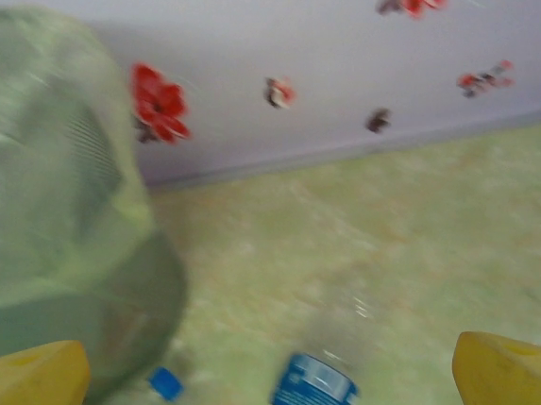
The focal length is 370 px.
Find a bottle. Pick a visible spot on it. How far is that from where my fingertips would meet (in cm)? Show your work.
Where the fingertips would meet: at (269, 356), depth ≈ 9.3 cm
Bottle: at (317, 391), depth ≈ 28.0 cm
Ahead = object depth - fingertip depth = 28.0 - 9.3 = 18.7 cm
Right of the fingertips ≈ 4.1 cm
Down from the fingertips ≈ 10.1 cm
Straight-line distance = sqrt(ahead^2 + right^2 + down^2) = sqrt(18.7^2 + 4.1^2 + 10.1^2) = 21.6 cm
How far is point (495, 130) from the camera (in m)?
0.488
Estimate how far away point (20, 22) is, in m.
0.269
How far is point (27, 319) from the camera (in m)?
0.222
